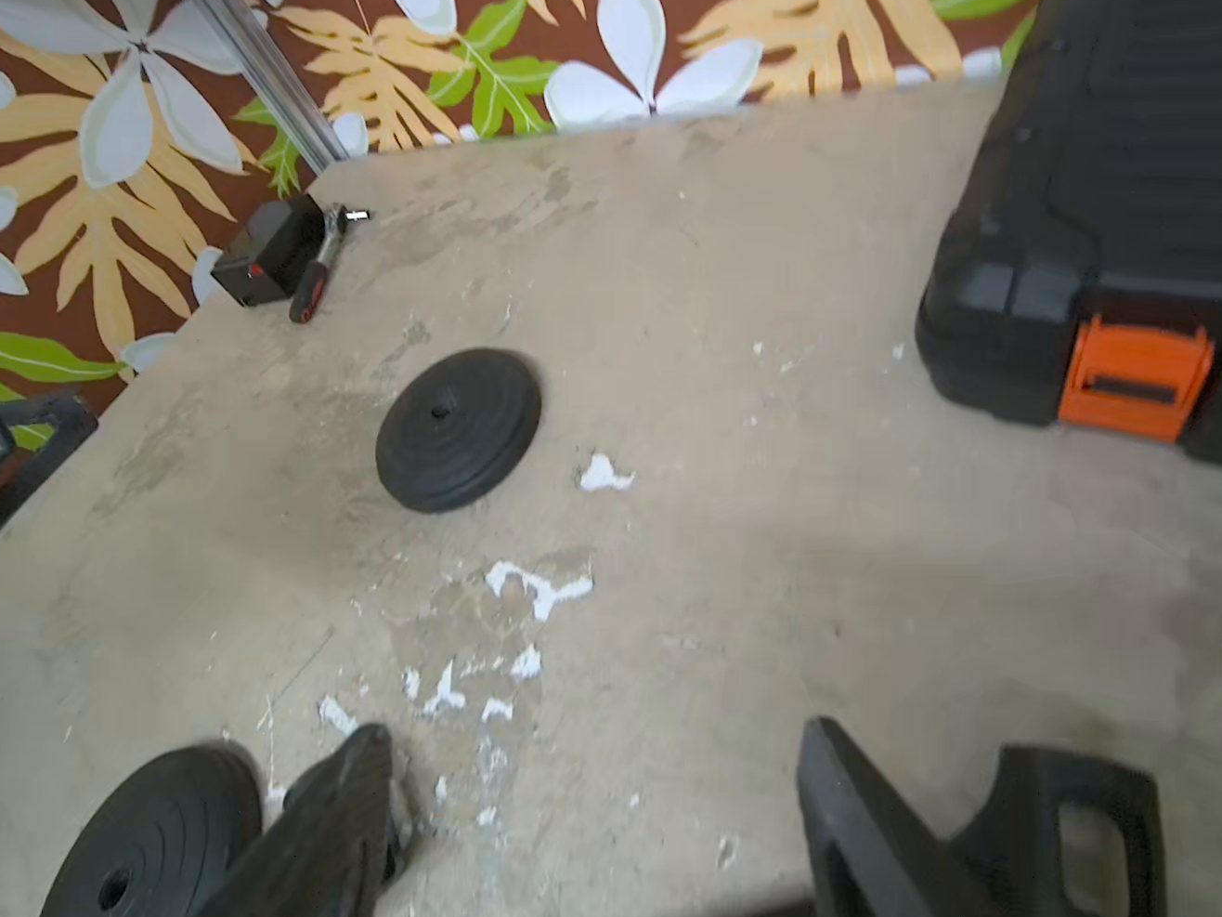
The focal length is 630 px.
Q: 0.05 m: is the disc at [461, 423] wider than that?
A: yes
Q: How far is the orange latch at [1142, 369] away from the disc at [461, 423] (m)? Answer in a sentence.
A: The distance from the orange latch at [1142, 369] to the disc at [461, 423] is 0.313 m.
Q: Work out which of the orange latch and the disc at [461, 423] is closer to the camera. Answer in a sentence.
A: Looking at the orange latch and the disc at [461, 423], the camera sits closer to the orange latch.
